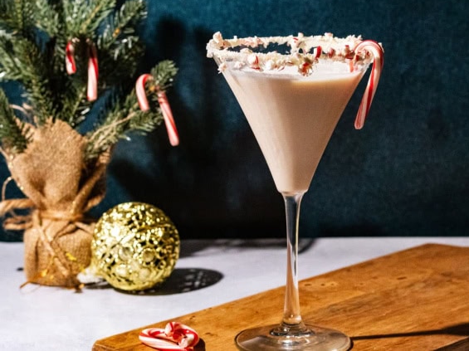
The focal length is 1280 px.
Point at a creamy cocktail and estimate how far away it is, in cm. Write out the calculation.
Pixel: (293, 115)
Opposite edges: (283, 192), (296, 72)
Span in the image = sqrt((296 - 283)**2 + (192 - 72)**2) = 121 px
True span ~ 7.6 cm
Distance = focal length * true span / span in the image = 1280 * 7.6 / 121 = 80.4 cm
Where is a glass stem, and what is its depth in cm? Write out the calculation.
Pixel: (290, 262)
Opposite edges: (292, 325), (294, 194)
Span in the image = sqrt((294 - 292)**2 + (325 - 194)**2) = 131 px
True span ~ 8.6 cm
Distance = focal length * true span / span in the image = 1280 * 8.6 / 131 = 84.0 cm
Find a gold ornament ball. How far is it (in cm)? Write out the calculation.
Pixel: (134, 246)
Opposite edges: (108, 282), (161, 211)
Span in the image = sqrt((161 - 108)**2 + (282 - 211)**2) = 89 px
True span ~ 6.8 cm
Distance = focal length * true span / span in the image = 1280 * 6.8 / 89 = 97.8 cm
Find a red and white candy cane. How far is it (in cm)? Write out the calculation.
Pixel: (373, 78)
Opposite edges: (362, 127), (373, 41)
Span in the image = sqrt((373 - 362)**2 + (127 - 41)**2) = 87 px
True span ~ 5.5 cm
Distance = focal length * true span / span in the image = 1280 * 5.5 / 87 = 80.9 cm
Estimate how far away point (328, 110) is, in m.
0.819
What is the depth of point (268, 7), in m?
1.152
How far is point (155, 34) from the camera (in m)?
1.149
